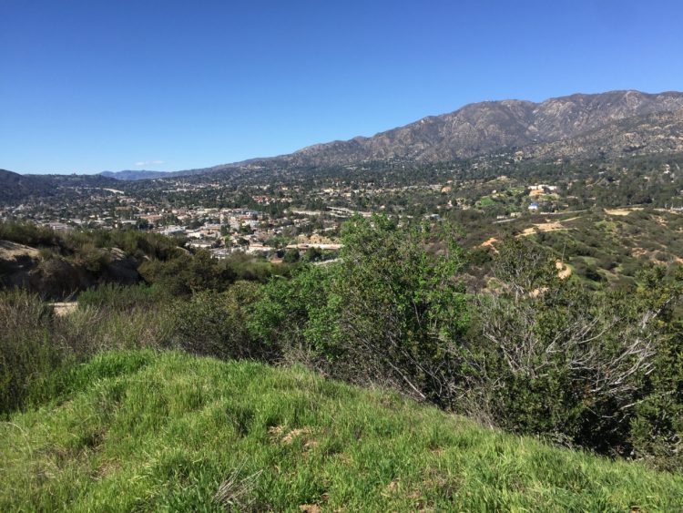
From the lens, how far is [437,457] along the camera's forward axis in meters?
2.57

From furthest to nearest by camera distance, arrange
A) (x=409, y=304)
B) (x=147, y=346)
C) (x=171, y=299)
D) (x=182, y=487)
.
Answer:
(x=171, y=299) → (x=409, y=304) → (x=147, y=346) → (x=182, y=487)

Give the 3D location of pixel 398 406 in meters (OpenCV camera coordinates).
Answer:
(0.56, 1.48, 3.85)

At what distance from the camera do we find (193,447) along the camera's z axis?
8.80 ft

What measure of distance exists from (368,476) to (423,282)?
4.46 m

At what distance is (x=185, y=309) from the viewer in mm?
9945

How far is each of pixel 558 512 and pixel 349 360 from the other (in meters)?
5.31

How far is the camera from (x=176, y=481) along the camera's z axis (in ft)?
7.40

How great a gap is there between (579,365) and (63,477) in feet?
17.2

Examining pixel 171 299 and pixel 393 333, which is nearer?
pixel 393 333

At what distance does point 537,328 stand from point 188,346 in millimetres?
6896

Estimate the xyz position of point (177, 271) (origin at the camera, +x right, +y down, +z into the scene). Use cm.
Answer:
(-780, 69, 1858)

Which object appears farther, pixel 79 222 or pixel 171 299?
pixel 79 222

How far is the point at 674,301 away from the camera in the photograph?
16.9ft

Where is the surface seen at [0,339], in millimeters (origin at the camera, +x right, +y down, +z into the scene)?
(-3926, 954, 4508)

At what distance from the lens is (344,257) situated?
27.1ft

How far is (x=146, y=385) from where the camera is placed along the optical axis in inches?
143

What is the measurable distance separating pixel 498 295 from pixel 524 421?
83.4 inches

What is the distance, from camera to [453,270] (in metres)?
6.92

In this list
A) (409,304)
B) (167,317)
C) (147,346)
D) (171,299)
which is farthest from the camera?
(171,299)

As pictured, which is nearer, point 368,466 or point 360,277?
point 368,466

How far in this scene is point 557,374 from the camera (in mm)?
4395

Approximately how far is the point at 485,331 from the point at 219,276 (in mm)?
16389
